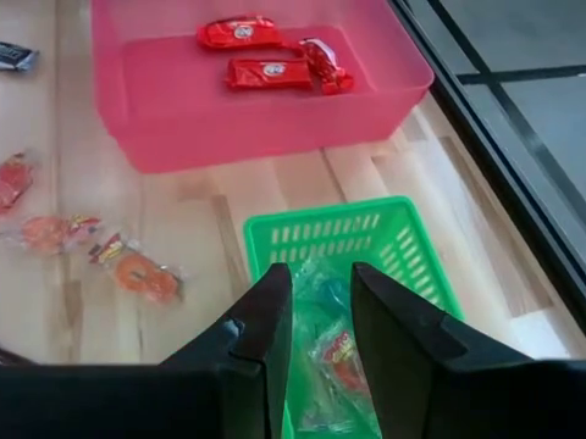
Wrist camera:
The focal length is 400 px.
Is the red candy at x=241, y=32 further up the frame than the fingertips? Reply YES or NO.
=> YES.
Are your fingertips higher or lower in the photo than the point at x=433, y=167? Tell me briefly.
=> In the photo, the fingertips appear lower than the point at x=433, y=167.
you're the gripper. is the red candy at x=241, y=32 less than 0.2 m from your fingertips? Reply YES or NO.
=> NO
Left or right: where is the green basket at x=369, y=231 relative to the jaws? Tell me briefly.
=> I'm going with right.
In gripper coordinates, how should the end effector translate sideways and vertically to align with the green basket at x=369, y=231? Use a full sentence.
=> Move the gripper 0.042 m to the right and 0.051 m down.
